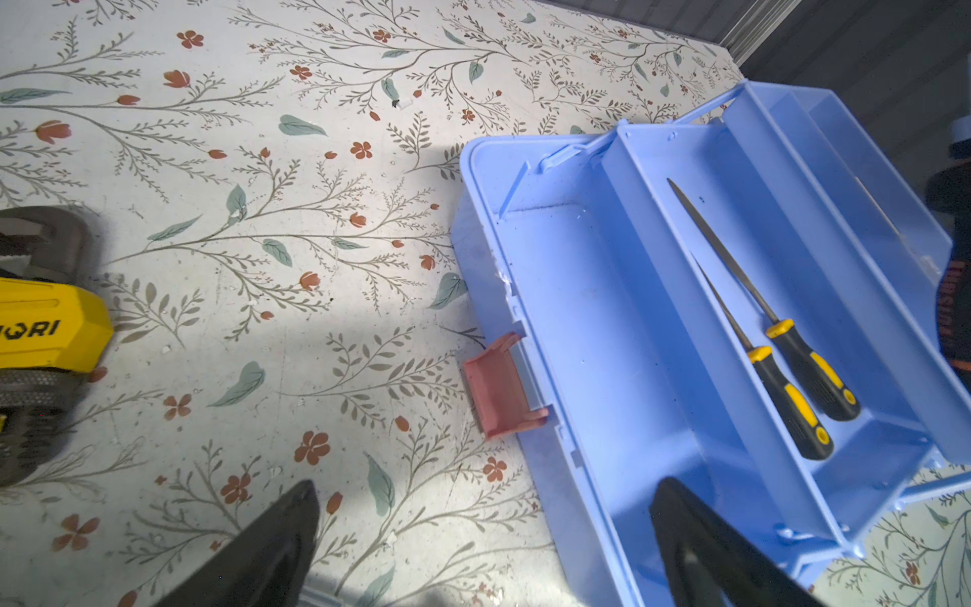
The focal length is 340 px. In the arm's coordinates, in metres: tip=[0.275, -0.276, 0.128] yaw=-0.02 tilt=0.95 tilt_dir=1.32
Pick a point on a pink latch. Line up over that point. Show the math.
Pink latch: pixel (497, 390)
Where the gripper would land: (420, 490)
Gap right in the picture: about 0.039 m
Gap up in the picture: about 0.051 m
Picture right, in the arm's axes = (cos(yaw), sin(yaw)) = (cos(-0.02), sin(-0.02)) = (1.000, -0.020)
Picture up, in the arm's axes = (-sin(yaw), cos(yaw)) = (0.020, 1.000)
Move = gap right * picture right + gap up * picture up = 0.039 * (1.000, -0.020) + 0.051 * (0.020, 1.000) = (0.040, 0.050) m
New position = tip + move = (0.275, -0.276) + (0.040, 0.050) = (0.315, -0.226) m
Distance to move = sqrt(0.040^2 + 0.050^2) = 0.064 m
Lined up already (within 0.02 m)? 0.064 >= 0.02, so no
